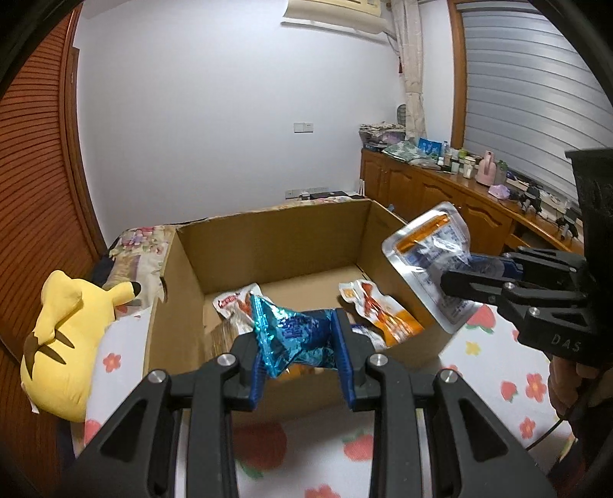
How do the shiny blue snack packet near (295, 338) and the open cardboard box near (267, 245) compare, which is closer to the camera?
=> The shiny blue snack packet
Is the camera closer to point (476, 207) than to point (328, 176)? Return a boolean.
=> True
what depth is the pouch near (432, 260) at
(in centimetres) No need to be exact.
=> 14 cm
